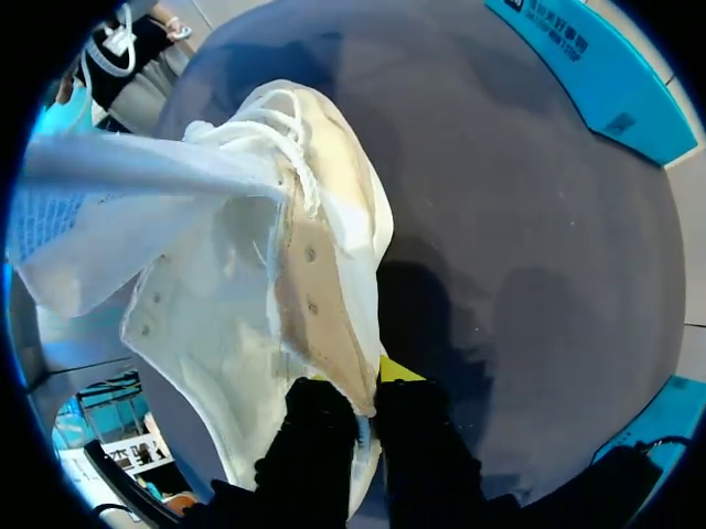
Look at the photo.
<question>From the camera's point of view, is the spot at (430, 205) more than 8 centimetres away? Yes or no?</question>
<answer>yes</answer>
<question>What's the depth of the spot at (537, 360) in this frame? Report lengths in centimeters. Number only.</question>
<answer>13.9</answer>
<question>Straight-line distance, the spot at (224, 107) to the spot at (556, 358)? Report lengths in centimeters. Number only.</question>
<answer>43.6</answer>
